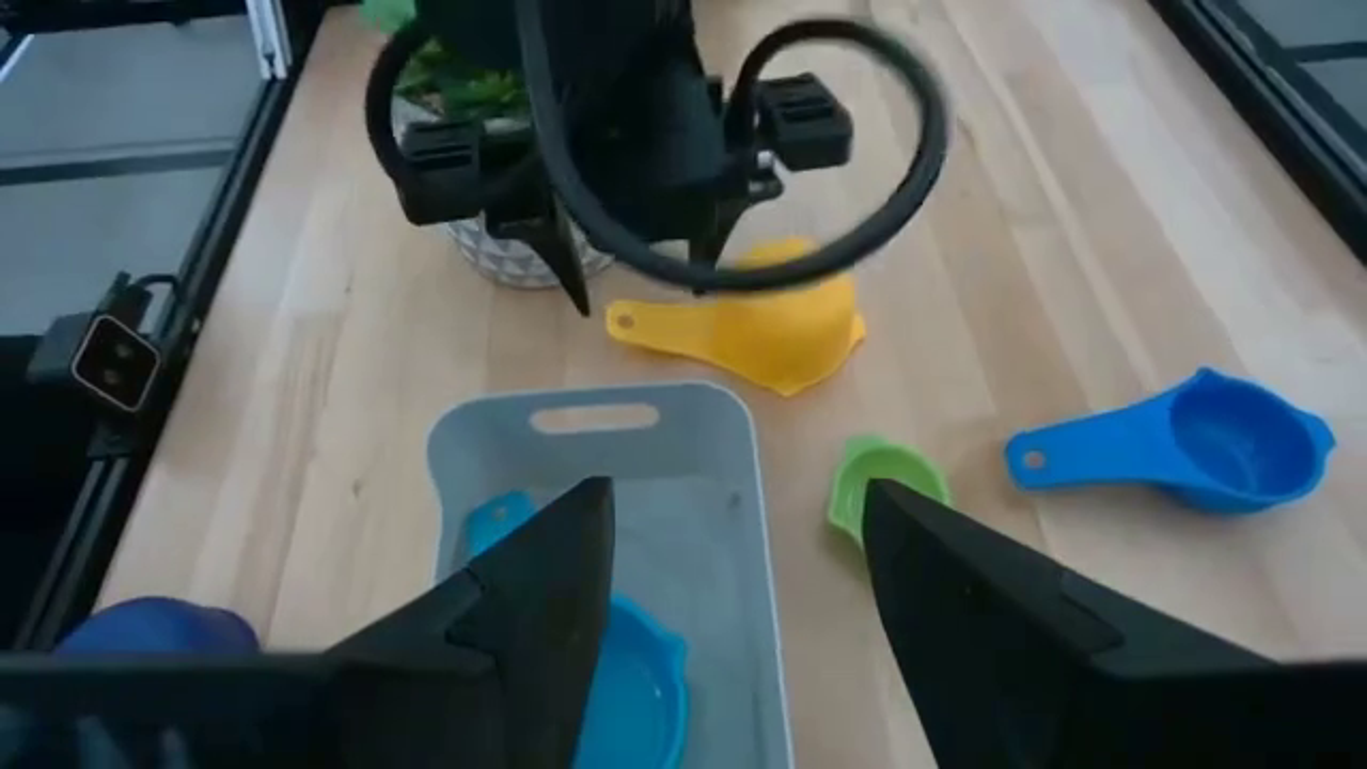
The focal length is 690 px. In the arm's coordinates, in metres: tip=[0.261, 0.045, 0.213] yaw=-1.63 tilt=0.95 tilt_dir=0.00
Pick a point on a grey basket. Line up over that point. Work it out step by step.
Grey basket: pixel (680, 462)
Going straight down, the gripper lands at: (756, 709)
Offset right in the image: about -0.032 m
Offset up in the image: about 0.114 m
Image right, in the arm's axes = (cos(yaw), sin(yaw)) = (cos(-1.63), sin(-1.63)) = (-0.059, -0.998)
Image up, in the arm's axes = (-sin(yaw), cos(yaw)) = (0.998, -0.059)
Move = offset right * image right + offset up * image up = -0.032 * (-0.059, -0.998) + 0.114 * (0.998, -0.059) = (0.116, 0.025) m
Goal = tip + move = (0.261, 0.045) + (0.116, 0.025) = (0.377, 0.070) m
Length of the move = sqrt(0.116^2 + 0.025^2) = 0.119 m
Lined up before the move (within 0.02 m)? 0.119 >= 0.02, so no
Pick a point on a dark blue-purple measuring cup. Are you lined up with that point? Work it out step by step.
Dark blue-purple measuring cup: pixel (1212, 441)
Going straight down, the gripper lands at: (756, 709)
Offset right in the image: about 0.240 m
Offset up in the image: about 0.125 m
Image right, in the arm's axes = (cos(yaw), sin(yaw)) = (cos(-1.63), sin(-1.63)) = (-0.059, -0.998)
Image up, in the arm's axes = (-sin(yaw), cos(yaw)) = (0.998, -0.059)
Move = offset right * image right + offset up * image up = 0.240 * (-0.059, -0.998) + 0.125 * (0.998, -0.059) = (0.111, -0.247) m
Goal = tip + move = (0.261, 0.045) + (0.111, -0.247) = (0.372, -0.202) m
Length of the move = sqrt(0.111^2 + (-0.247)^2) = 0.271 m
Lined up (within 0.02 m)? 0.271 >= 0.02, so no
